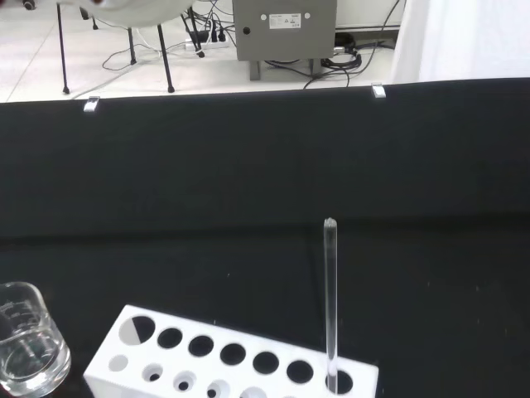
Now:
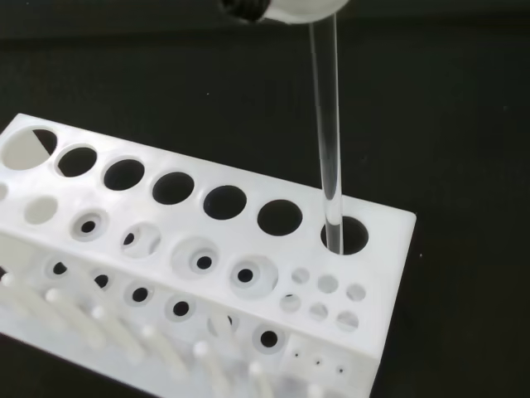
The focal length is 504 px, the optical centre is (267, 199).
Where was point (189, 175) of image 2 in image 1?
[242, 345]
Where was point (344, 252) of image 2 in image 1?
[338, 392]
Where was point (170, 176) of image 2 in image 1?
[229, 345]
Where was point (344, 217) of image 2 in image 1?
[338, 371]
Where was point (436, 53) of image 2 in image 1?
[383, 242]
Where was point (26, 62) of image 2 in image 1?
[94, 251]
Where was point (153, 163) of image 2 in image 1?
[218, 338]
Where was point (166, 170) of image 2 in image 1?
[227, 342]
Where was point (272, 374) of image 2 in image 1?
out of view
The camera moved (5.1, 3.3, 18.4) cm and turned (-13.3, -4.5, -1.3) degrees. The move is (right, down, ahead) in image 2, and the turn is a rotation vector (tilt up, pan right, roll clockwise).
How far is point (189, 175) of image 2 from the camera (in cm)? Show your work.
Match in image 1: (242, 345)
Lens distortion: small
Corrected for the turn = (242, 345) rotated by (13.3, 4.5, 1.3) degrees = (280, 224)
Parallax in x = 280 - 189 = 91 px
Pixels from centre = 280 - 267 = 13 px
Depth = (focal length * move right - pixels from centre * move ahead) / parallax = (504 * 5.1 - 13 * 18.4) / 91 = (2570.4 - 239.2) / 91 = 2331.2 / 91 = 25.6 cm
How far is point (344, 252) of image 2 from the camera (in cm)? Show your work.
Match in image 1: (338, 392)
Lens distortion: small
Corrected for the turn = (338, 392) rotated by (13.3, 4.5, 1.3) degrees = (371, 270)
Parallax in x = 371 - 344 = 27 px
Pixels from centre = 371 - 267 = 104 px
Depth = (focal length * move right - pixels from centre * move ahead) / parallax = (504 * 5.1 - 104 * 18.4) / 27 = (2570.4 - 1913.6) / 27 = 656.8 / 27 = 24.3 cm
